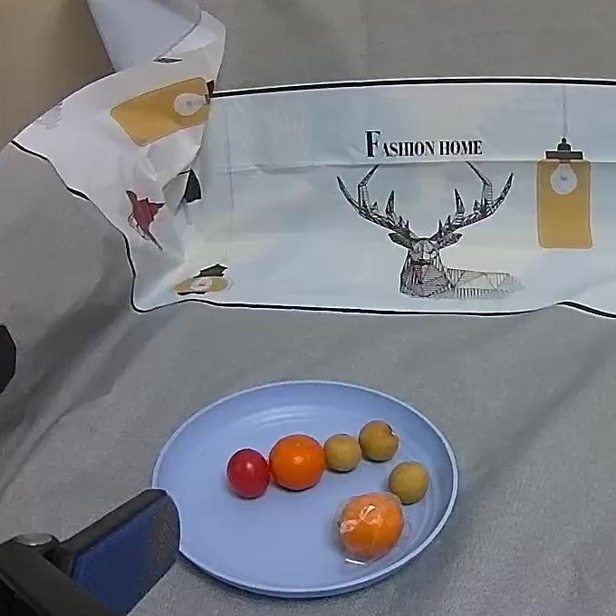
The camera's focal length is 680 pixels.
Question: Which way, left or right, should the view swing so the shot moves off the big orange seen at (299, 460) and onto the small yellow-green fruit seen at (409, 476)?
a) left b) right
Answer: b)

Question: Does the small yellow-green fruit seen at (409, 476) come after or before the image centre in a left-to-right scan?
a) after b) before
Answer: a)

